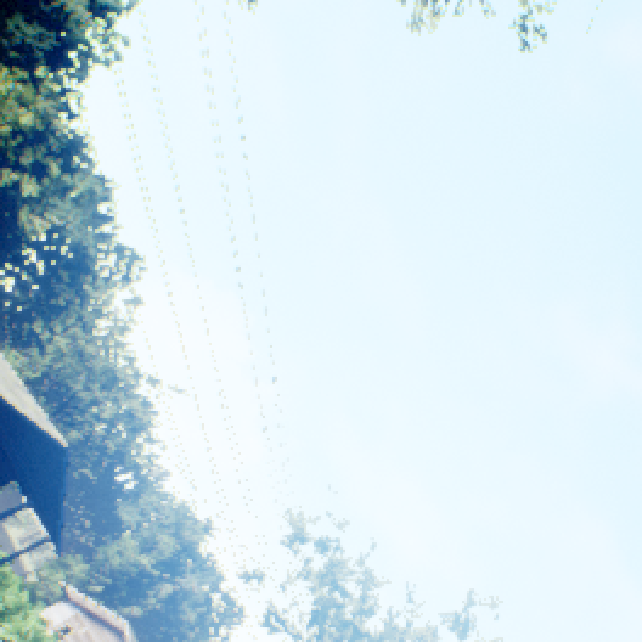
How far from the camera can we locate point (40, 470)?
35811 millimetres

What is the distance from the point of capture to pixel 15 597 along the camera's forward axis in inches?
1683

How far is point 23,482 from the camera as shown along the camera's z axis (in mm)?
35639

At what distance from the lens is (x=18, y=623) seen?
4128 centimetres

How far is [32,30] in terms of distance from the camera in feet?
262

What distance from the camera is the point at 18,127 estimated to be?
2786 inches

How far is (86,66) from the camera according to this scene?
8906cm

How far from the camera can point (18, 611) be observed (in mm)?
41892
